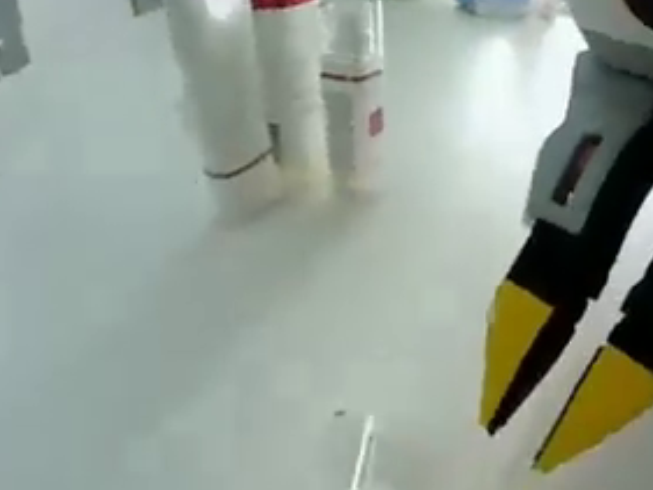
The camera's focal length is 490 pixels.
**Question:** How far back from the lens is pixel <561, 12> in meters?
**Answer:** 0.820

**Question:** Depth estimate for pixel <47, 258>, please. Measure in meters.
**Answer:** 0.290

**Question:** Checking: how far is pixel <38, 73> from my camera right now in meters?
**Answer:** 0.780

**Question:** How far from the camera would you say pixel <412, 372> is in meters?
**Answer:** 0.198

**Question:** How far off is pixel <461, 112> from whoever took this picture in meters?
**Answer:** 0.411

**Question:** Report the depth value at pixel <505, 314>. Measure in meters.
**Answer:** 0.143

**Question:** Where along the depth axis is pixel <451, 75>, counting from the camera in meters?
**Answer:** 0.495

